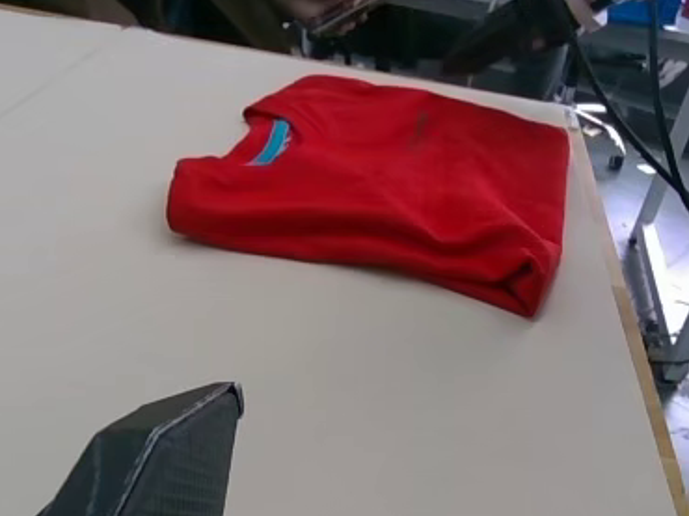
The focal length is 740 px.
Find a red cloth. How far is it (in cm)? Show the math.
Position in the image: (423, 185)
Endpoints: (234, 148), (561, 222)
Size in the image = sqrt((561 - 234)^2 + (222 - 148)^2) = 335 px
Physical size: about 20.8 cm
Depth = focal length * physical size / size in the image = 740 * 20.8 / 335 = 45.9 cm
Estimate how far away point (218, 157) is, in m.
0.436
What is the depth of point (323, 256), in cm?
37.6
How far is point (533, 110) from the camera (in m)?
0.625
